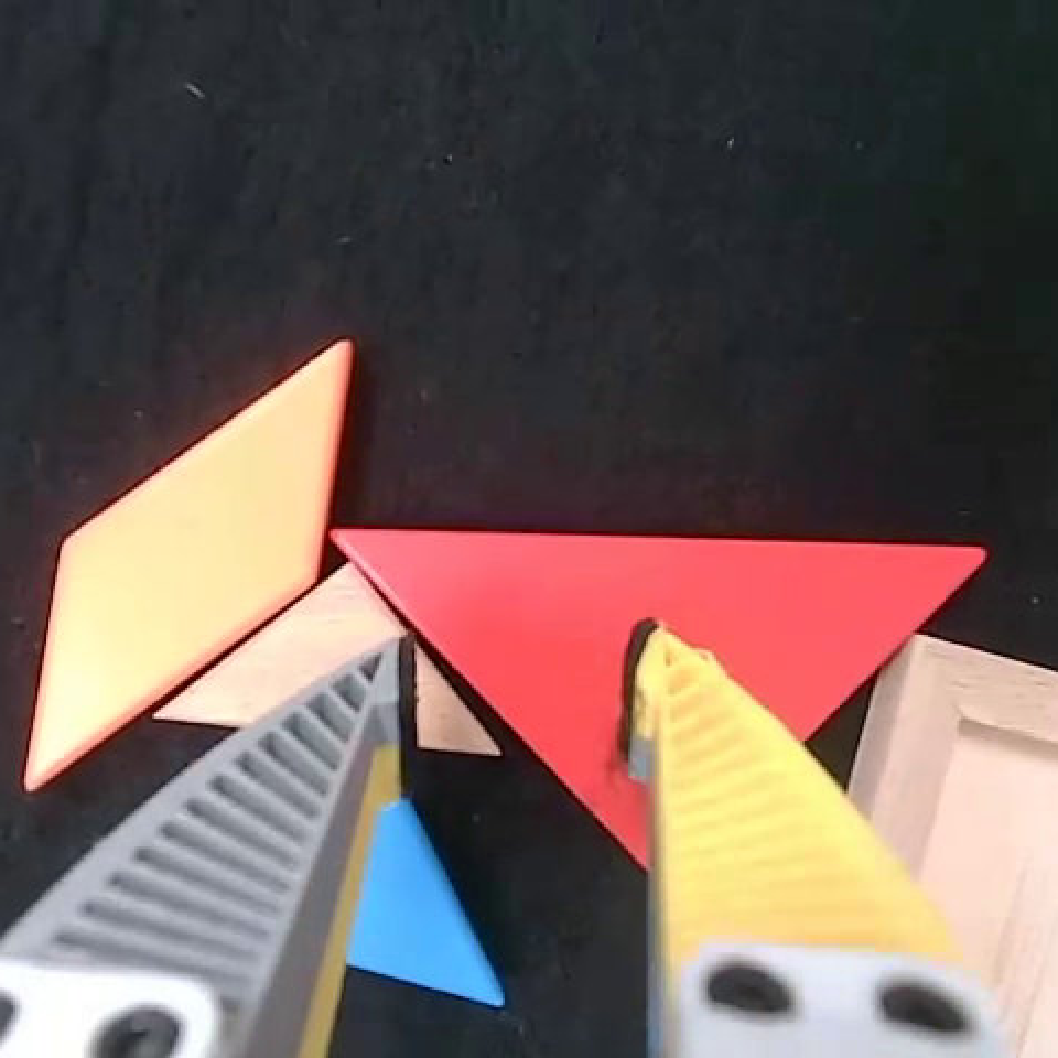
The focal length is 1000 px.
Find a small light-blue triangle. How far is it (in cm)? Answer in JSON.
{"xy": [422, 909], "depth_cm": 13.7}
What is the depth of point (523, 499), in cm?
14.9
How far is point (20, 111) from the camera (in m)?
0.145
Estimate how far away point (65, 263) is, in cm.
14.5
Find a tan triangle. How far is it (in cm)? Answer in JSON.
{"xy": [311, 655], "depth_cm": 13.8}
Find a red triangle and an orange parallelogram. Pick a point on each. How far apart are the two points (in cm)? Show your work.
Red triangle: at (664, 607), depth: about 14.2 cm
Orange parallelogram: at (190, 565), depth: about 13.6 cm
Gap in the image plane: about 6.6 cm
Depth gap = 14.2 - 13.6 = 0.6 cm
Distance = sqrt(gap in the image plane^2 + depth gap^2) = sqrt(6.6^2 + 0.6^2) = 6.6 cm
